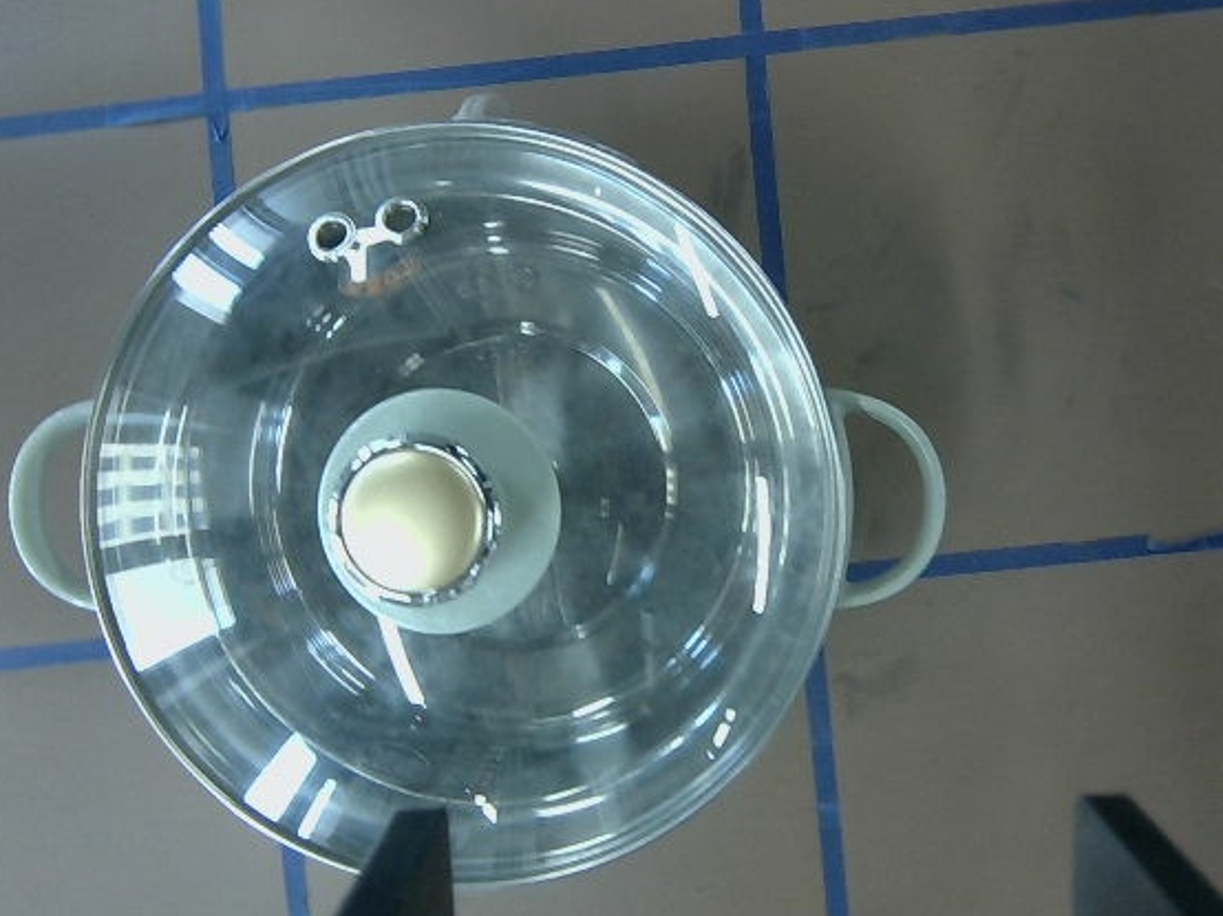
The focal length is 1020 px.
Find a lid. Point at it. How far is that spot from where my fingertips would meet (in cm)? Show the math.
Where the fingertips would meet: at (755, 820), depth ≈ 16.0 cm
Lid: at (464, 488), depth ≈ 26.6 cm
Ahead = object depth − fingertip depth = 26.6 − 16.0 = 10.6 cm
Right of the fingertips ≈ -6.9 cm
Down from the fingertips ≈ -4.6 cm
Distance = √(ahead² + right² + down²) = √(10.6² + (-6.9)² + (-4.6)²) = 13.5 cm
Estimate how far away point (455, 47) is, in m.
0.45
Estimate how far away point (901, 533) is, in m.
0.46
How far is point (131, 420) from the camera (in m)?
0.33
